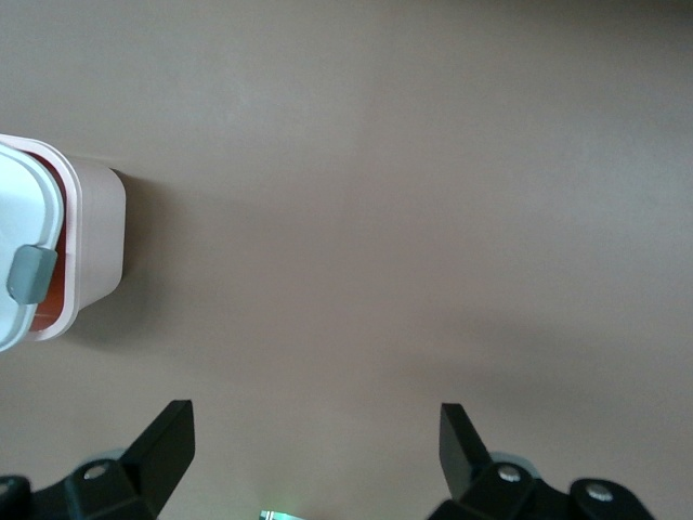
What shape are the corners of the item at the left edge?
Rounded.

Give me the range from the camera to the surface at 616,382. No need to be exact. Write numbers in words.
Sixty centimetres.

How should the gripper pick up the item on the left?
Grip it gently by the sides of its body rather than by the lid, which may be loose.

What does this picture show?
A plain beige-grey surface with a pale container and its lid at the left edge, two black gripper fingers at the bottom, and a small bit of something shiny and greenish between them.

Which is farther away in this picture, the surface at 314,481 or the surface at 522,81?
The surface at 314,481.

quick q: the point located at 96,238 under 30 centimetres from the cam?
Nope.

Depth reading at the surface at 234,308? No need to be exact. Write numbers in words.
Sixty-two centimetres.

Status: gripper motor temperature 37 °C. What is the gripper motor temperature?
The gripper motor temperature is 37 °C.

